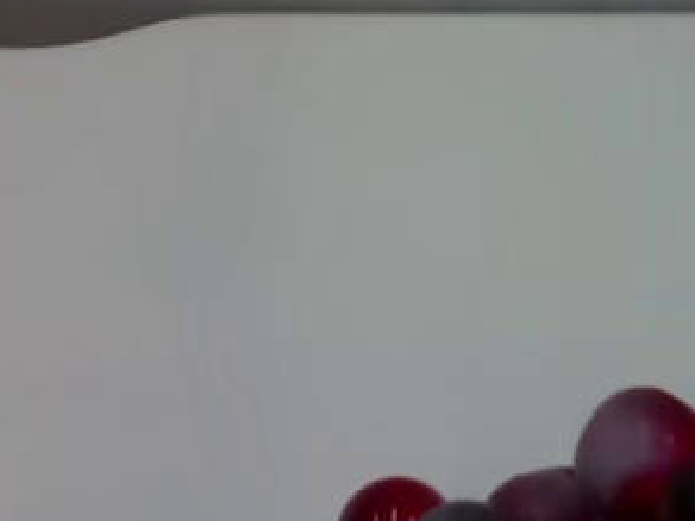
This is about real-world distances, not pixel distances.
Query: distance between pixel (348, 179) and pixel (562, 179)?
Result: It comes to 2.2 in.
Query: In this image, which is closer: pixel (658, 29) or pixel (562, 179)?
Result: Pixel (562, 179), I think.
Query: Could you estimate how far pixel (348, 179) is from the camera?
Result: Pixel (348, 179) sits about 15.1 in away.
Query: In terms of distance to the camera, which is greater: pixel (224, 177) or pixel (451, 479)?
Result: That would be pixel (224, 177).
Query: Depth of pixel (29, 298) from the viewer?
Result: I'd estimate 13.6 in.
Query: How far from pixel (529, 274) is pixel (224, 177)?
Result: They're about 3.5 in apart.
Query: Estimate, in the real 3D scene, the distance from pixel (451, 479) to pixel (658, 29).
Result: Roughly 8.2 in in a straight line.
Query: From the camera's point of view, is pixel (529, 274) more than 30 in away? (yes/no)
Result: No
